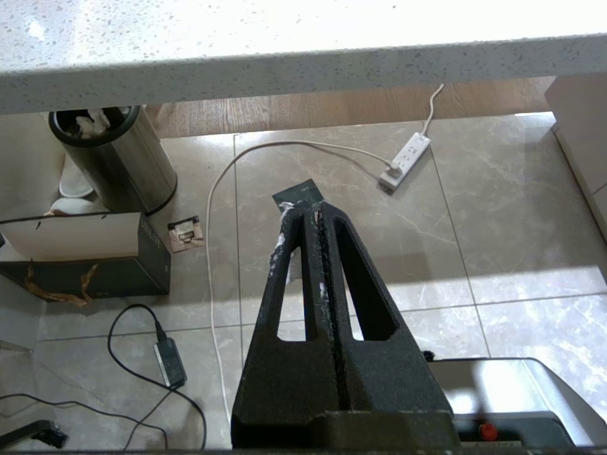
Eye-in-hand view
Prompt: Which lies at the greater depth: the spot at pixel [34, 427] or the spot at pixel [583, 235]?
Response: the spot at pixel [583, 235]

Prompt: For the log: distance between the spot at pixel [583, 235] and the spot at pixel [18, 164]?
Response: 1.486 meters

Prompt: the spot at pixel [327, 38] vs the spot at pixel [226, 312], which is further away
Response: the spot at pixel [226, 312]

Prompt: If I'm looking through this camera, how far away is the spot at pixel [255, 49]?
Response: 0.280 meters

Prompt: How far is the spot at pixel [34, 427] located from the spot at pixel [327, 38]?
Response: 1.011 meters

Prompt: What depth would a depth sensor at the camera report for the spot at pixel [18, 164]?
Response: 0.942 meters

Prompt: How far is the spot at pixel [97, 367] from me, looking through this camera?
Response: 0.967 meters

